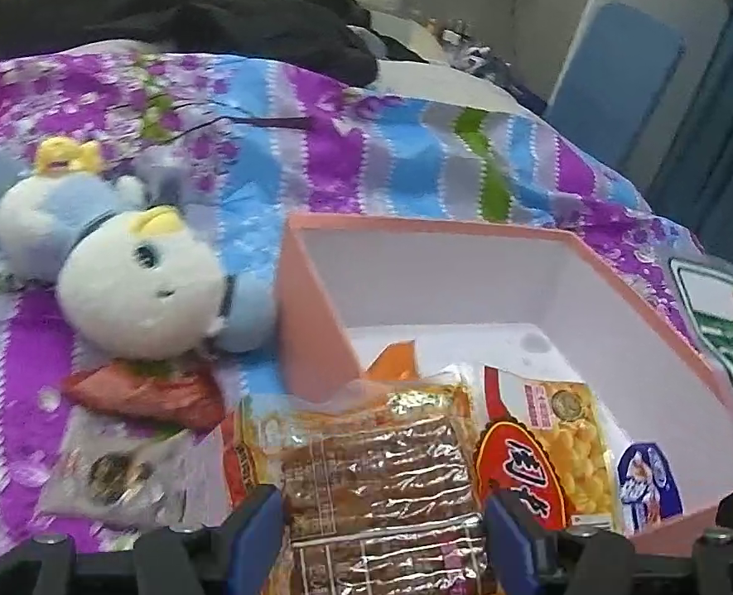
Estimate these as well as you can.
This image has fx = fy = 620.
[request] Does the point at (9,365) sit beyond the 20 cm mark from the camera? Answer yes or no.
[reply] yes
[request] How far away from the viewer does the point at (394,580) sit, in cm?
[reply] 14.0 cm
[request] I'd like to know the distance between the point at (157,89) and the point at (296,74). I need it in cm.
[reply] 19.4 cm
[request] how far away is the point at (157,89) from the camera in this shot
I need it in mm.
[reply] 658 mm
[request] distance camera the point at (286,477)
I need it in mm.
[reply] 159 mm
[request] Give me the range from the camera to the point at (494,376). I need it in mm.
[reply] 188 mm
